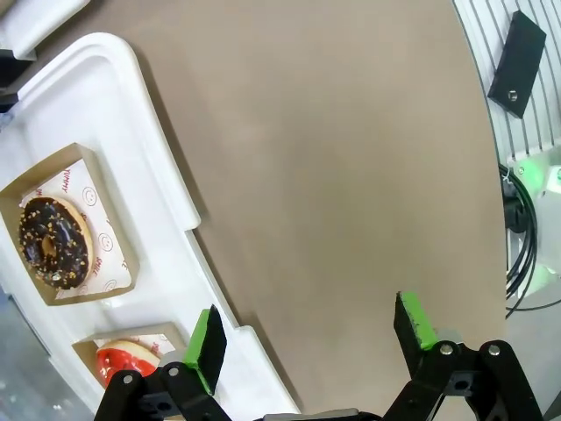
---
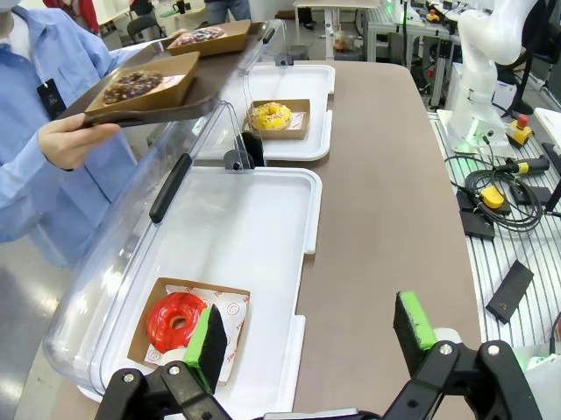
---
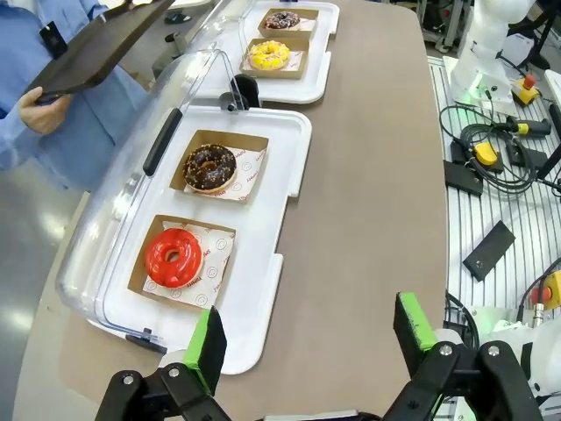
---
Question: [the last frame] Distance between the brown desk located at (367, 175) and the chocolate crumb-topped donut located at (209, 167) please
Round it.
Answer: The distance of the brown desk located at (367, 175) from the chocolate crumb-topped donut located at (209, 167) is about 28 centimetres.

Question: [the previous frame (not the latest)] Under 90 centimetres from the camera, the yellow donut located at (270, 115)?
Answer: Yes

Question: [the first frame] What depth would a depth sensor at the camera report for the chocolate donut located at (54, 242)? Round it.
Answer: The z-distance from the camera to the chocolate donut located at (54, 242) is 25 centimetres.

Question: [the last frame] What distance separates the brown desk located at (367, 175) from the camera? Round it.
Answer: The brown desk located at (367, 175) is at a depth of 55 centimetres.

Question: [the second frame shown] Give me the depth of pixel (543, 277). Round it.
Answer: Pixel (543, 277) lies at roughly 59 centimetres from the camera.

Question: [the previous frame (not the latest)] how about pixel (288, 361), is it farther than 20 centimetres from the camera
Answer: Yes

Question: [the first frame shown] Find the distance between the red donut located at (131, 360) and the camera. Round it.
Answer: The red donut located at (131, 360) is at a depth of 26 centimetres.

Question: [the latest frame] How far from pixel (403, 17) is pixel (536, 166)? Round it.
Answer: As the crow flies, pixel (536, 166) to pixel (403, 17) is 65 centimetres.

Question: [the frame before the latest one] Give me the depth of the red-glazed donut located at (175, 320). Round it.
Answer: The distance between the lens and the red-glazed donut located at (175, 320) is 39 centimetres.

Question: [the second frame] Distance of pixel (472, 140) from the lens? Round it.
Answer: Measured from the camera, pixel (472, 140) is 89 centimetres away.

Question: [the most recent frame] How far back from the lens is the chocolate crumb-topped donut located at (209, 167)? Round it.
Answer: In camera coordinates, the chocolate crumb-topped donut located at (209, 167) has a depth of 53 centimetres.

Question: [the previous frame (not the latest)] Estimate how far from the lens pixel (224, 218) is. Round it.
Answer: The distance from the camera to pixel (224, 218) is 53 centimetres.

